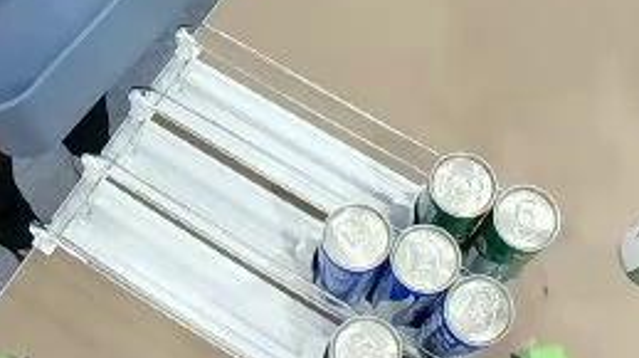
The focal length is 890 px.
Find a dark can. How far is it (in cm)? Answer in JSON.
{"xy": [356, 240], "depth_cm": 63.5}
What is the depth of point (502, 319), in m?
0.611
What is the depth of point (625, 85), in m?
0.847
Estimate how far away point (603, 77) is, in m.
0.850
